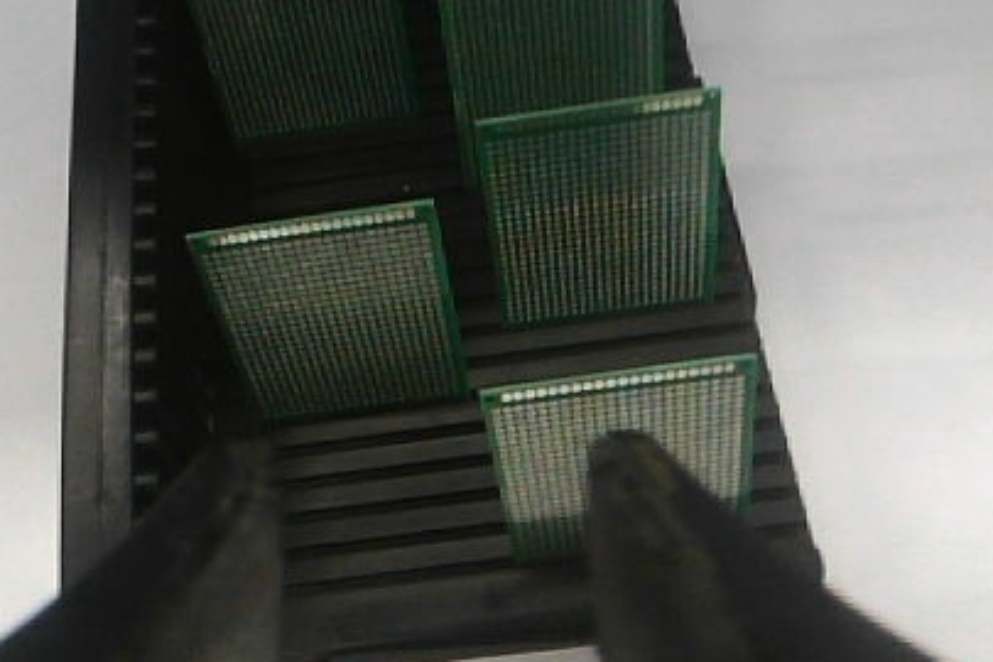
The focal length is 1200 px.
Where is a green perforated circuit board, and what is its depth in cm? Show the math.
Position in the image: (604, 194)
Edge pixels: (489, 223), (720, 192)
Span in pixels = sqrt((720 - 489)^2 + (223 - 192)^2) = 233 px
Physical span: about 6.1 cm
Distance = focal length * physical span / span in pixels = 1200 * 6.1 / 233 = 31.4 cm
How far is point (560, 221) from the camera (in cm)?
31.8
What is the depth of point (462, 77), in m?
0.335
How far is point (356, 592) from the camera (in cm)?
31.2
